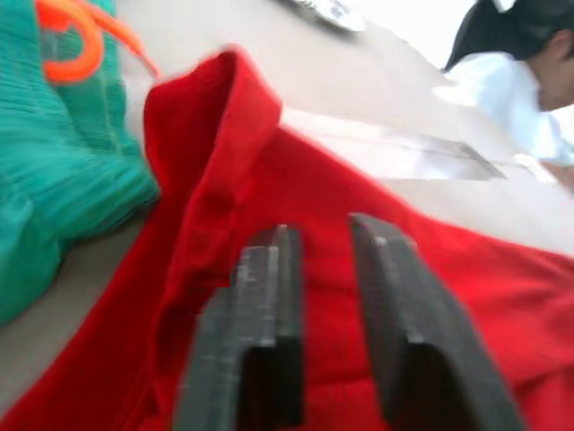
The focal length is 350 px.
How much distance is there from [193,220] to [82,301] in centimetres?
3.4

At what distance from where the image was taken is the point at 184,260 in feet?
0.284

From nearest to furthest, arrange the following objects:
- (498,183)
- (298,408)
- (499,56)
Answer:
1. (298,408)
2. (498,183)
3. (499,56)

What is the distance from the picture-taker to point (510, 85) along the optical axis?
81.1 centimetres

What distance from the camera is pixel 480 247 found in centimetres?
20.4

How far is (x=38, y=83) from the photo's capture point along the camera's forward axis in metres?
0.093

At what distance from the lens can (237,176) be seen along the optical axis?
3.79 inches

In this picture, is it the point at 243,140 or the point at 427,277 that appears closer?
the point at 427,277

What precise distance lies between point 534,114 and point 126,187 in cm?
101.1

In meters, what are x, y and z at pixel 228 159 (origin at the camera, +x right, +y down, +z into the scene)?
(-0.015, -0.014, 0.092)

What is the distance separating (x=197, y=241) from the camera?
0.088m

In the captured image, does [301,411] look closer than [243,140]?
Yes

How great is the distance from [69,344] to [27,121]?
54 mm

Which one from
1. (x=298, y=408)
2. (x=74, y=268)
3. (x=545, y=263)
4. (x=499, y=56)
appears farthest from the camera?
(x=499, y=56)

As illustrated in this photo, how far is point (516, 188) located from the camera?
14.87 inches

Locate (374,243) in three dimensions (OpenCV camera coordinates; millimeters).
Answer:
(19, 6, 76)

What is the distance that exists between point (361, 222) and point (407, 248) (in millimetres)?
17

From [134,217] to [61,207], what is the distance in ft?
0.091

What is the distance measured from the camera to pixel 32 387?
2.86 inches

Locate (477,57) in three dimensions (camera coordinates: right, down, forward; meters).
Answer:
(0.478, -0.396, 0.877)

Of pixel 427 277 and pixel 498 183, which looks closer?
pixel 427 277

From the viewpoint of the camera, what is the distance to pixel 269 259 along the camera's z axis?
7.2cm
